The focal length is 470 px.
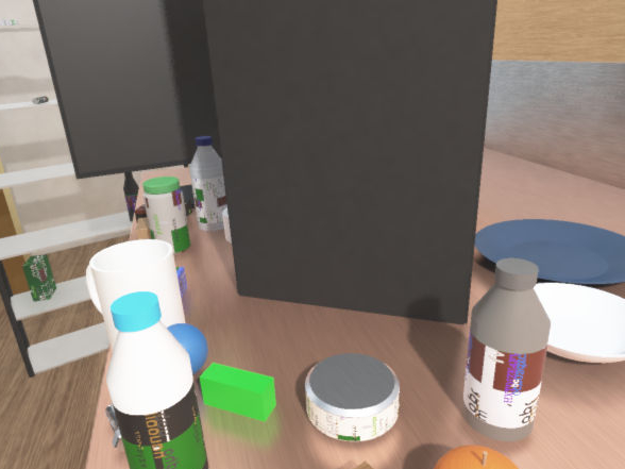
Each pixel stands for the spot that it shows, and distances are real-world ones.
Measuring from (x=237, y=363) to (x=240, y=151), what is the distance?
247 millimetres

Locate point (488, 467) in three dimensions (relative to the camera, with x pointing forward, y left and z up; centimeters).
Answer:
(30.1, -11.3, -14.9)

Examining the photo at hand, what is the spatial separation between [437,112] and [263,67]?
19.5 centimetres

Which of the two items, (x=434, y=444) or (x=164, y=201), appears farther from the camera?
(x=164, y=201)

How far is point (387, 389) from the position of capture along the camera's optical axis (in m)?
0.409

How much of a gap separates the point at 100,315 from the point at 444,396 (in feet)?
6.887

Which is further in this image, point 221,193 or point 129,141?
point 129,141

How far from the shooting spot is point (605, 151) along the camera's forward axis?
3.366 ft

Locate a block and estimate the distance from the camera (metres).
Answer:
(238,391), 0.425 metres

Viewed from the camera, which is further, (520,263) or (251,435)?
(251,435)

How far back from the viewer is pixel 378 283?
0.572m

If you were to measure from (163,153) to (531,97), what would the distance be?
0.924 m

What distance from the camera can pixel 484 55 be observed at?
44.7 centimetres

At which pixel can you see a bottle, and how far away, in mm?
(506, 354), 365 mm

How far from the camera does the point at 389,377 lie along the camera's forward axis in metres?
0.424

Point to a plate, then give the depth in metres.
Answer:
(563, 250), 0.726 metres

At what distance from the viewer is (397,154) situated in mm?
507

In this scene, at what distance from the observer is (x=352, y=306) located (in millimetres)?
596

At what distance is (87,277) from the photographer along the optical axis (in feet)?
1.789

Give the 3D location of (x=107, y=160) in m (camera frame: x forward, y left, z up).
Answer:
(0.992, 0.438, 0.159)
